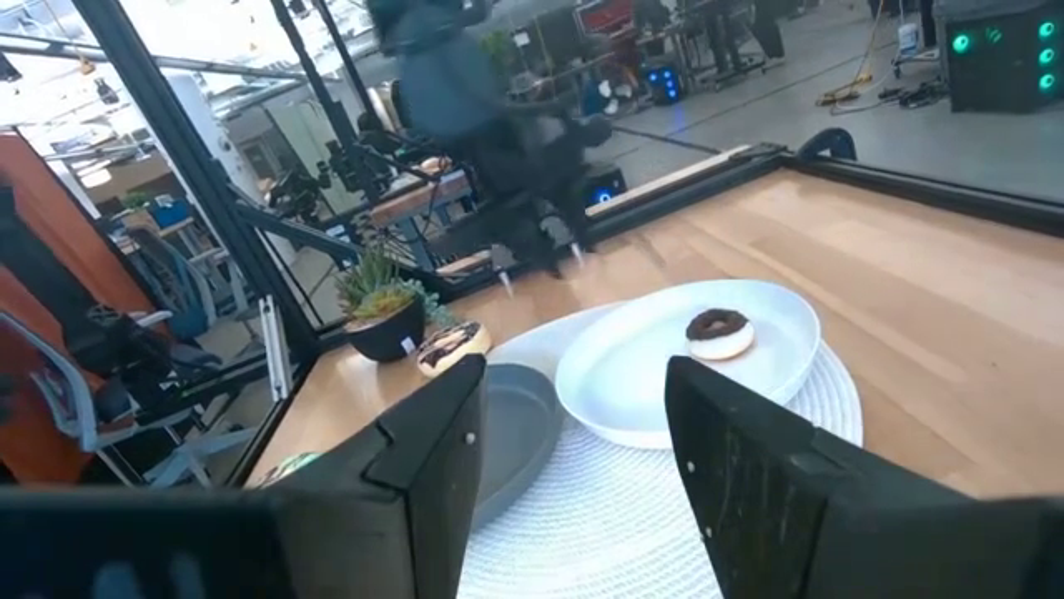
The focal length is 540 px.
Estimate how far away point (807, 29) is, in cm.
477.0
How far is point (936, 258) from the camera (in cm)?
42.1
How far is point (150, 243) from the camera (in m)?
3.185
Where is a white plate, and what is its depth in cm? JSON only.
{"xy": [610, 368], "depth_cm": 44.7}
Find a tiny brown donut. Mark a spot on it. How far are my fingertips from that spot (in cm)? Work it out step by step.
Where the fingertips would meet: pixel (584, 389), depth ≈ 10.9 cm
Tiny brown donut: pixel (719, 323), depth ≈ 40.9 cm
Forward = object depth - fingertip depth = 40.9 - 10.9 = 30.0 cm
Right of the fingertips ≈ 13.2 cm
Down from the fingertips ≈ 0.1 cm
Straight-line distance = sqrt(forward^2 + right^2 + down^2) = sqrt(30.0^2 + 13.2^2 + 0.1^2) = 32.8 cm
